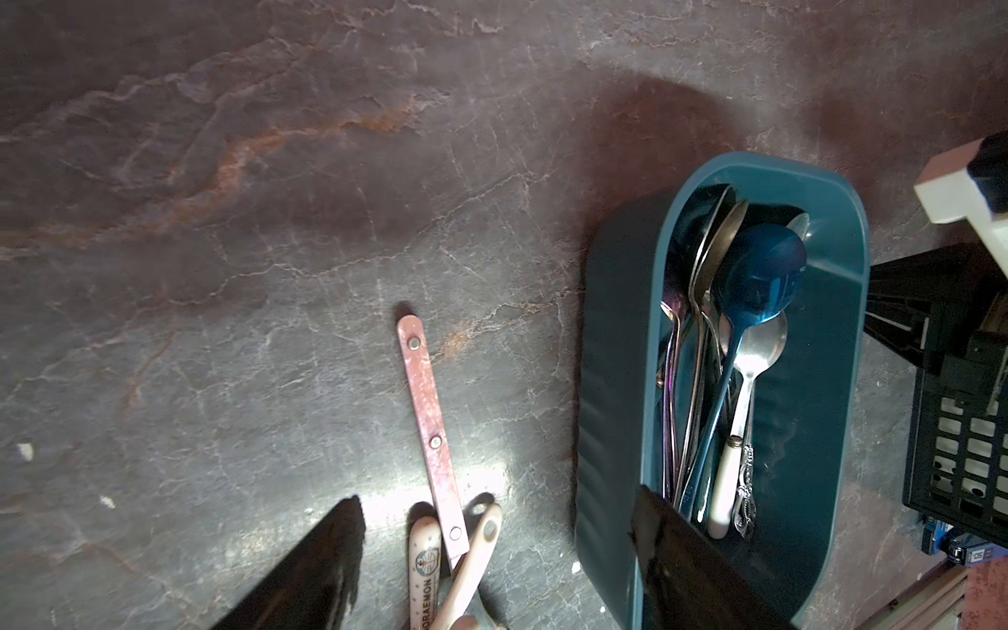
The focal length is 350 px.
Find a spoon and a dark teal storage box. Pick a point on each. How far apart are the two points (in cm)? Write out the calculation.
Spoon: at (761, 348), depth ~ 21.4 cm
Dark teal storage box: at (806, 388), depth ~ 22.6 cm
Gap across the image ~ 4.6 cm
Depth gap = 22.6 - 21.4 = 1.2 cm
Straight-line distance = sqrt(gap across the image**2 + depth gap**2) = sqrt(4.6**2 + 1.2**2) = 4.8 cm
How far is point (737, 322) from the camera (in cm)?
20.9
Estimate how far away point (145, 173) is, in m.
0.126
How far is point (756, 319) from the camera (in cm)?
20.5
